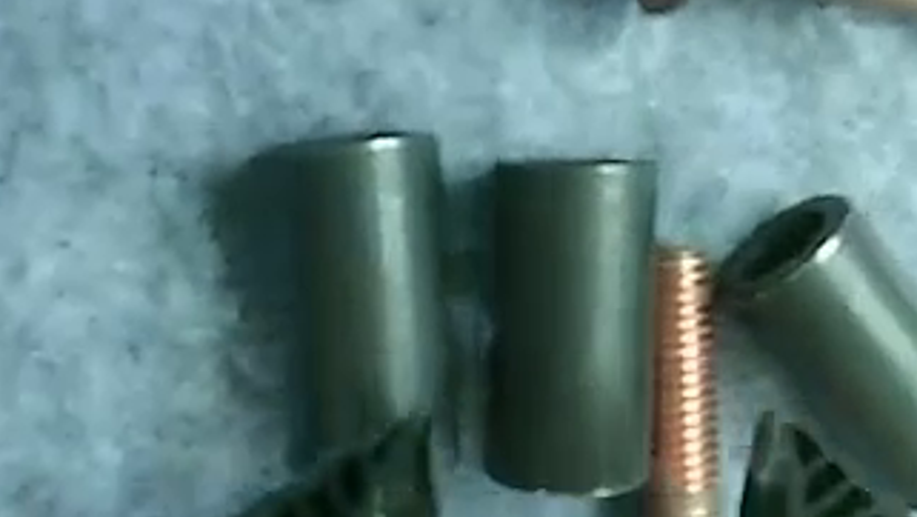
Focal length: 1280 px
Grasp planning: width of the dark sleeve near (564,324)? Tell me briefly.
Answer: 1.7 cm or so.
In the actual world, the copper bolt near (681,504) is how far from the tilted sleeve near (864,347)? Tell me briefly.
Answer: approx 2.6 cm
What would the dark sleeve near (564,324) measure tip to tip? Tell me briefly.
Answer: Roughly 3.4 cm.
